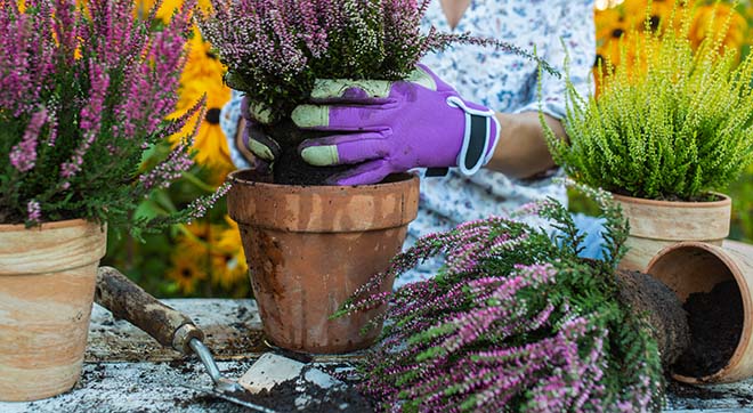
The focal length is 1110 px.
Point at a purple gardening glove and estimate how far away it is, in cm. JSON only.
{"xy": [394, 127], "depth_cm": 87.0}
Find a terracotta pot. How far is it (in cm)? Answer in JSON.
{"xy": [317, 252], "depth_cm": 84.0}
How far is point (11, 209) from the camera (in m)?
0.733
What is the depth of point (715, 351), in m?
0.809
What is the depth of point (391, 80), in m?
0.868
